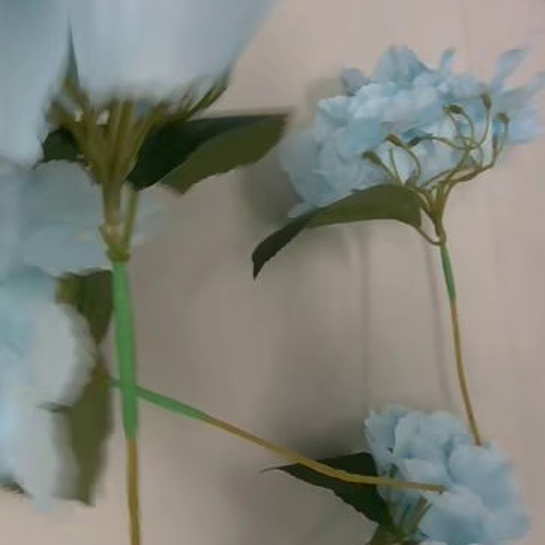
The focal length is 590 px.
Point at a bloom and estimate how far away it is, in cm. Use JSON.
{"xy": [335, 152], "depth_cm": 32.2}
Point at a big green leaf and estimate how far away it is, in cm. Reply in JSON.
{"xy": [394, 203], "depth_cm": 32.0}
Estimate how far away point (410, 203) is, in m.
0.328
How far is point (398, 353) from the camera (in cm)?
40.5
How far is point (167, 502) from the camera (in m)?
0.372
